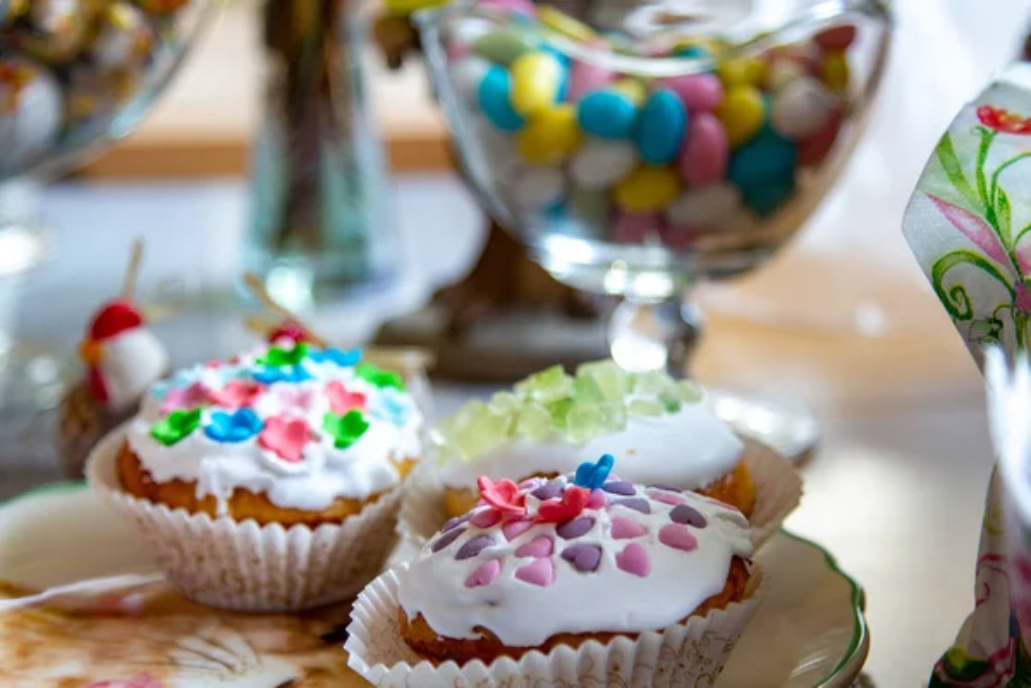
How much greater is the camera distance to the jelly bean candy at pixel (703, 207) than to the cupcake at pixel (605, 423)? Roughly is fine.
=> 4 inches
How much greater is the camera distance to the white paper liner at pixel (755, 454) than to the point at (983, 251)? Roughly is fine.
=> 3 inches
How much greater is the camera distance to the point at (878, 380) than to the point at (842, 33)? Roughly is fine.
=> 3 inches
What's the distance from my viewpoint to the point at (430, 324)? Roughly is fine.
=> 25 inches
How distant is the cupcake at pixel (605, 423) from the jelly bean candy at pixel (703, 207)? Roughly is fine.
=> 4 inches
